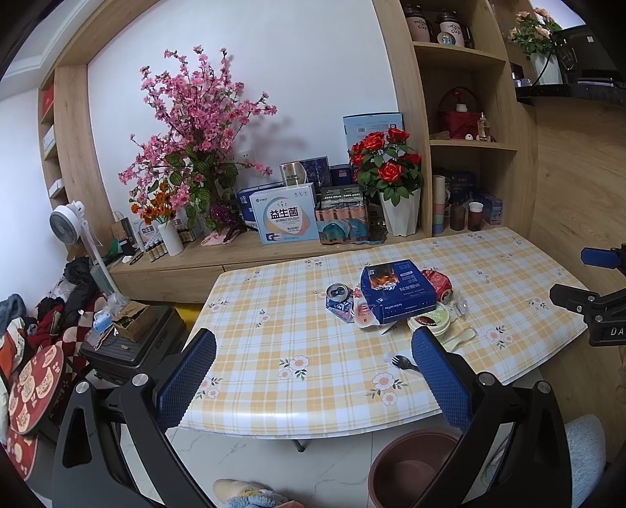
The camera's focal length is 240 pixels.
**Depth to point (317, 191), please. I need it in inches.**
41.2 in.

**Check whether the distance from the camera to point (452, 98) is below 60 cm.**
No.

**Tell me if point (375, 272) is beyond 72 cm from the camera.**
No.

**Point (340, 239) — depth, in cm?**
94.1 cm.

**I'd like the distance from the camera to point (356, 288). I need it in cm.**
59.0 cm.

